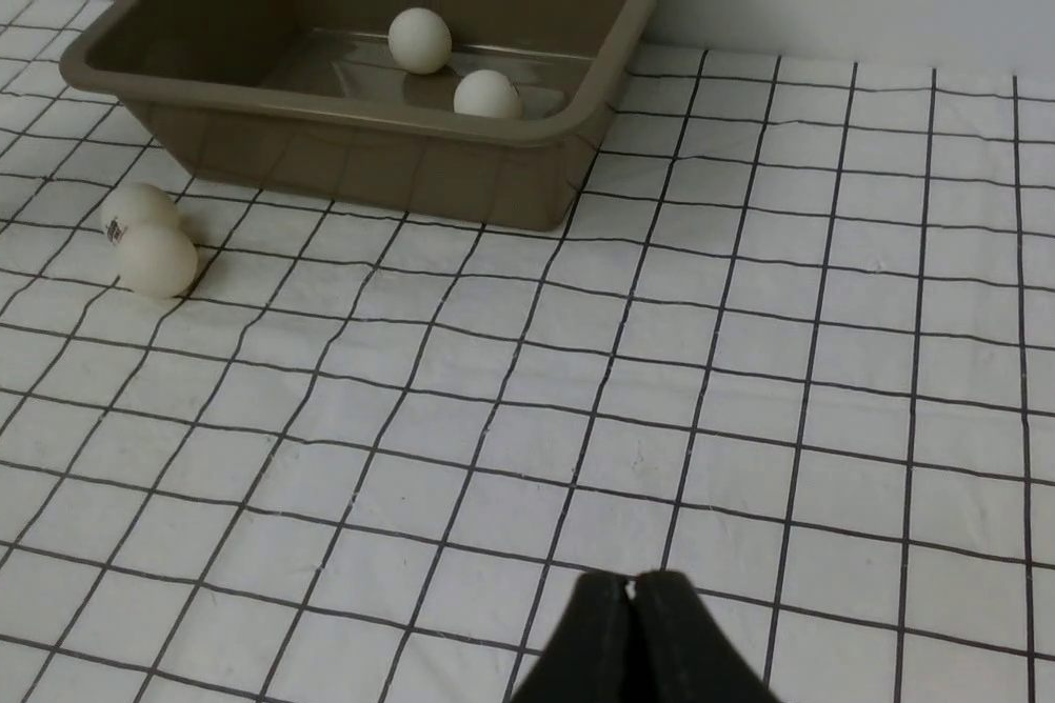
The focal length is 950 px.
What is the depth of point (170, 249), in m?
0.506
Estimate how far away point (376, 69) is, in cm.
64.8
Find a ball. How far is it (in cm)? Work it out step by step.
Position in the image: (417, 33)
Edge pixels: (387, 41), (451, 41)
Size in the image = 451 - 387 = 64 px
True size ≈ 4.1 cm
Distance from the camera = focal length · true size / size in the image = 950 · 4.1 / 64 = 60.9 cm
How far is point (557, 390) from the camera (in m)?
0.464
